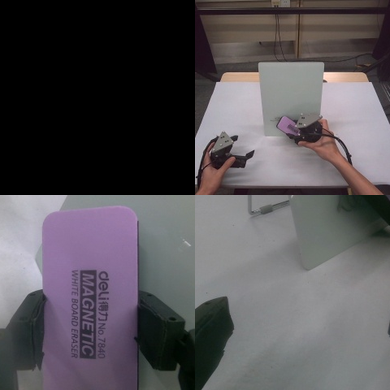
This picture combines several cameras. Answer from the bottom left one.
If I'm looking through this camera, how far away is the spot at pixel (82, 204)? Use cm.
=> 14.2 centimetres
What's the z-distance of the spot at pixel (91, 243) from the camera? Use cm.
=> 8.2 centimetres
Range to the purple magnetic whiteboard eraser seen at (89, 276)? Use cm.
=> 8.1 centimetres
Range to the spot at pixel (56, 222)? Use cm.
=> 8.3 centimetres
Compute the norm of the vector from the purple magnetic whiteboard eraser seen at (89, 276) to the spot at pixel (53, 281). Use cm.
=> 1.7 centimetres
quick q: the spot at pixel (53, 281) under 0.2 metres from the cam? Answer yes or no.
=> yes
